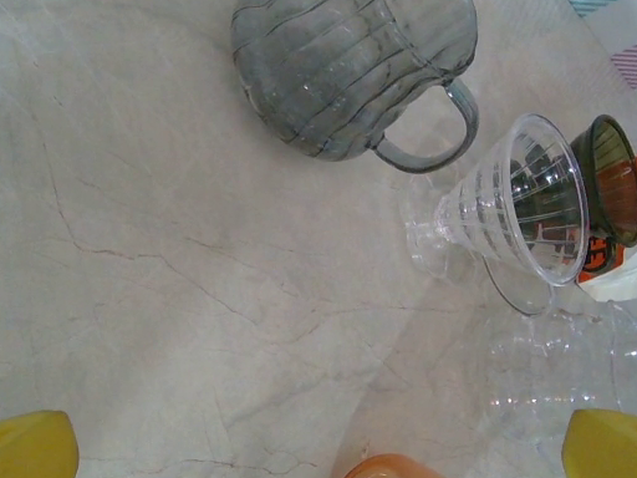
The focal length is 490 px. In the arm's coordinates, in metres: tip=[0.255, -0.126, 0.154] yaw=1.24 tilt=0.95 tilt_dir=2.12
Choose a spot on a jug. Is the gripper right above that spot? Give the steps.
Jug: at (342, 35)
Spot straight below the gripper: (87, 399)
Offset right in the image ≈ 0.068 m
Offset up in the image ≈ 0.153 m
Image right, in the arm's axes = (cos(yaw), sin(yaw)) = (cos(1.24), sin(1.24)) = (0.325, 0.946)
Image up, in the arm's axes = (-sin(yaw), cos(yaw)) = (-0.946, 0.325)
Move = offset right × image right + offset up × image up = 0.068 × (0.325, 0.946) + 0.153 × (-0.946, 0.325) = (-0.123, 0.114) m
Goal = tip + move = (0.255, -0.126) + (-0.123, 0.114) = (0.132, -0.012) m
Distance to move = √((-0.123)² + 0.114²) = 0.168 m
Lined up (within 0.02 m)? 0.168 ≥ 0.02, so no
